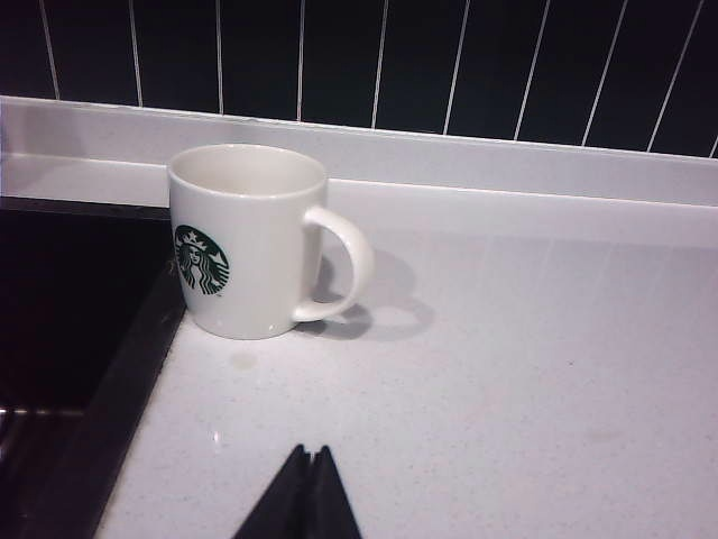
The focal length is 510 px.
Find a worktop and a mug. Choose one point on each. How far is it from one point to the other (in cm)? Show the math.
Worktop: at (506, 371), depth ≈ 29.3 cm
Mug: at (246, 241), depth ≈ 26.2 cm
Difference in the image plane ≈ 15.9 cm
Depth difference = 29.3 - 26.2 = 3.1 cm
Distance = √(difference in the image plane² + depth difference²) = √(15.9² + 3.1²) = 16.2 cm
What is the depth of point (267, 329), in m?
0.293
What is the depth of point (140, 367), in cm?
25.8
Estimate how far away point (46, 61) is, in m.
0.481
